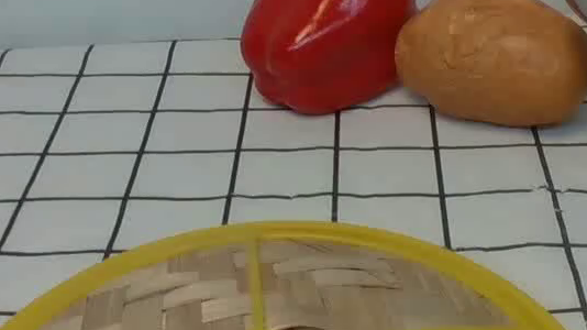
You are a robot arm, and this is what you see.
Operator: Which of these two is further from the camera: point 408,188, point 568,278?
Robot: point 408,188
Operator: Tell me which of point 140,301 and point 167,103 sits nearer to the lens.
Robot: point 140,301
Operator: Point 431,131 is how far from the camera? Round it.
Robot: about 48 centimeters
Operator: I want to know how far point 517,99 is from the camera. Round it.
Robot: about 45 centimeters
Operator: Give me the depth of point 153,190. Round it.
Robot: about 45 centimeters
